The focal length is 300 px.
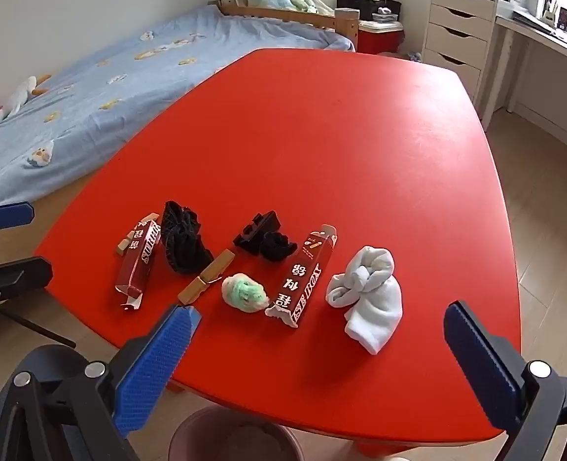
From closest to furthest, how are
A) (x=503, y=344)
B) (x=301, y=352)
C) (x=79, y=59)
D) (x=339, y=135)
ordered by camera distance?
1. (x=503, y=344)
2. (x=301, y=352)
3. (x=339, y=135)
4. (x=79, y=59)

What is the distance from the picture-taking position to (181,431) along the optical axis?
382mm

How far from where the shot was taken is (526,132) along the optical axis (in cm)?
125.4

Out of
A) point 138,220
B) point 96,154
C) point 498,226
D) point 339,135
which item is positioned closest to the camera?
point 498,226

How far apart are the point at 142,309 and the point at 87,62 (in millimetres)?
1642

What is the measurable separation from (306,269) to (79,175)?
662 millimetres

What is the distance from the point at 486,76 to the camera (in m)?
1.05

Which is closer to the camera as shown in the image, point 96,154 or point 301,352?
point 301,352

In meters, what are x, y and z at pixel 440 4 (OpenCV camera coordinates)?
(0.698, -1.058, 0.976)

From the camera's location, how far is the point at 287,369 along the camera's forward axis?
0.20m

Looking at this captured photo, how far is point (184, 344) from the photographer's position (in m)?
0.11

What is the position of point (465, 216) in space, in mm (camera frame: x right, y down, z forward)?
(186, -14, 273)

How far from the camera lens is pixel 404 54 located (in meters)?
1.79

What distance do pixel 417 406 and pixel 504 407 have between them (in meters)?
0.13

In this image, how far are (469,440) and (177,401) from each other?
0.65 metres

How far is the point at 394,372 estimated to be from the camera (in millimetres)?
185

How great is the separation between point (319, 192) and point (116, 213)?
23.5 cm

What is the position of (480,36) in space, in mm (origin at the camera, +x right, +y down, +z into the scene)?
(844, -858, 920)

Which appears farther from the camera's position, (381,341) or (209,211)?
(209,211)

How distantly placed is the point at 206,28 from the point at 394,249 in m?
1.53

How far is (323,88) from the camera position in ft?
1.61

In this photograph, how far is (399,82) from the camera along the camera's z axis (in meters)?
0.50

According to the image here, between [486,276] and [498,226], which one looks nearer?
[486,276]
